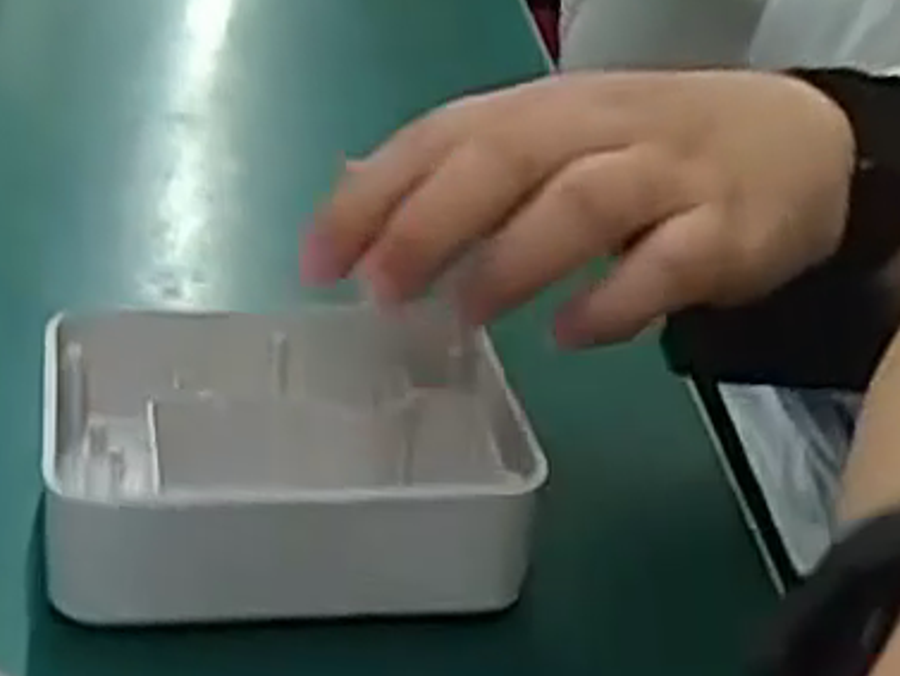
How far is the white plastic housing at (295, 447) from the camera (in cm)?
43.1
